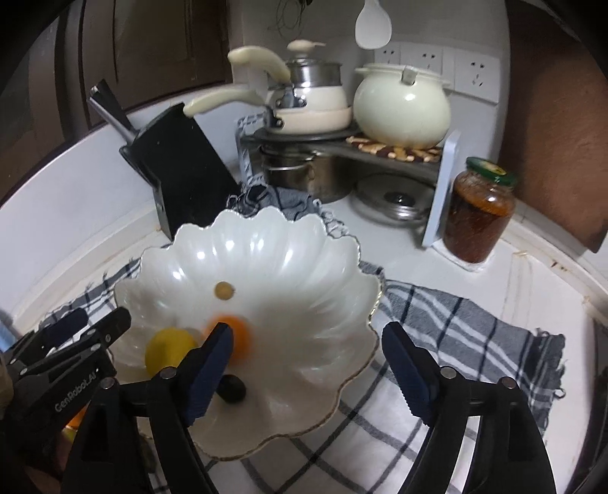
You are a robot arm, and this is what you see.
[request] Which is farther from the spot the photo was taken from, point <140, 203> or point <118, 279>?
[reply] point <140, 203>
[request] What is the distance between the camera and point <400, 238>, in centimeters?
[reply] 35.5
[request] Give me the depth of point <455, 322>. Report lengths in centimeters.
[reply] 22.4
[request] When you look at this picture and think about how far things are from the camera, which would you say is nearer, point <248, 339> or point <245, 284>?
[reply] point <248, 339>
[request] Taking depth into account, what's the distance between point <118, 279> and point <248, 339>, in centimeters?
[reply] 27.9
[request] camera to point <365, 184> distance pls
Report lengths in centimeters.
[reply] 38.8
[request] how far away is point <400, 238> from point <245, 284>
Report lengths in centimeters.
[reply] 24.6
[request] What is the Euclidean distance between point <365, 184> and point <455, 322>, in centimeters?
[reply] 27.1
